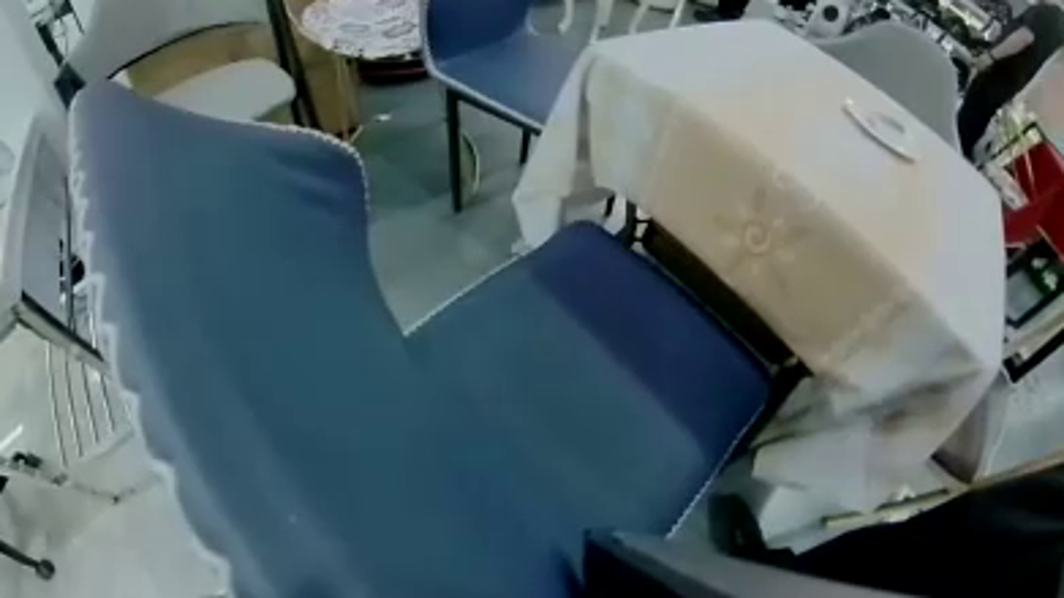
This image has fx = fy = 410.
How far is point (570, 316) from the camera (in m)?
0.53
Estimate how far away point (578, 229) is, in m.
0.62
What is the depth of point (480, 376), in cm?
47.6
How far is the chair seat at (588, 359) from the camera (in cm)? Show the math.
Physical size ≈ 37.4 cm
Endpoints: (513, 263), (694, 495)
Apparent size = √((694 - 513)² + (495 - 263)²) = 294 px
Distance = focal length × physical size / apparent size = 410 × 37.4 / 294 = 52.2 cm
